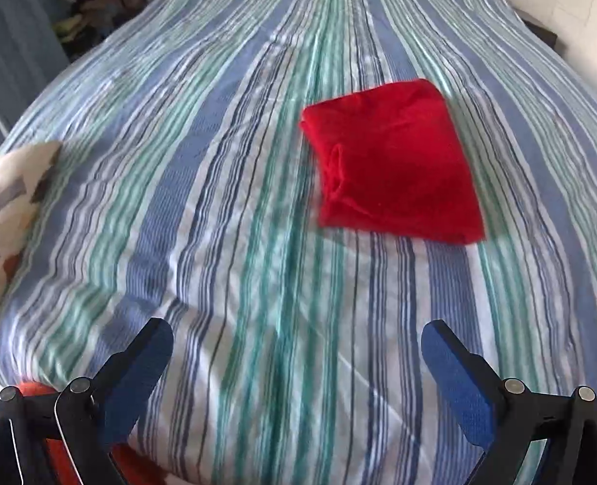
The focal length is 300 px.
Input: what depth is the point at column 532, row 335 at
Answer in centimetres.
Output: 24 centimetres.
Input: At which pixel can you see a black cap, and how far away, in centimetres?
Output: No black cap visible.
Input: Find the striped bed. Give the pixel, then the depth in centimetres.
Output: column 212, row 186, 35 centimetres
